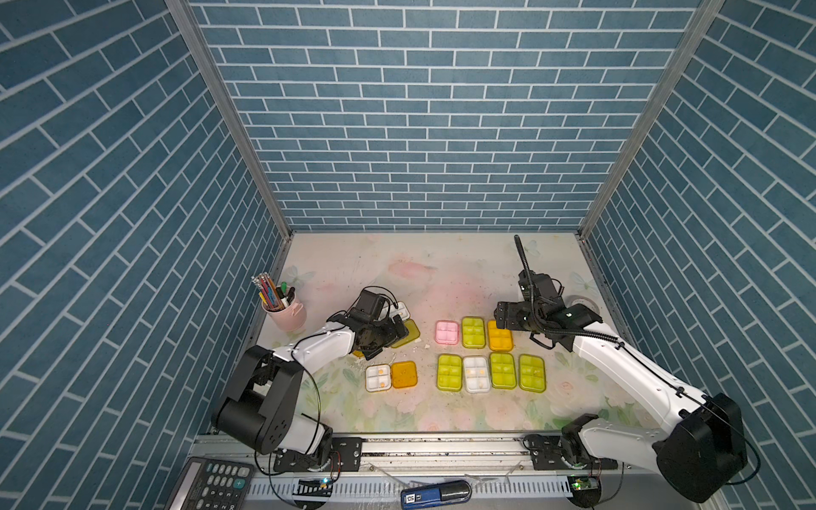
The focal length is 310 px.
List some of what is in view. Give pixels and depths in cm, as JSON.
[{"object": "clear pillbox", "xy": [476, 369], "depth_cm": 88.0}, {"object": "front green pillbox", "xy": [449, 366], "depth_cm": 88.2}, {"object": "pink pillbox", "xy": [446, 332], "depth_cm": 94.9}, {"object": "black calculator", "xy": [200, 476], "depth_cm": 70.2}]
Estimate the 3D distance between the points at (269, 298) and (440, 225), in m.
0.67
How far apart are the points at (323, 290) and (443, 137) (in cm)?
63.6
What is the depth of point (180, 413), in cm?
73.1
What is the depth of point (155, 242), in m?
0.66
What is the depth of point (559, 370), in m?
0.89
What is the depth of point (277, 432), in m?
0.45
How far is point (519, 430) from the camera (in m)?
0.80
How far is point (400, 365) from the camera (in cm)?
90.1
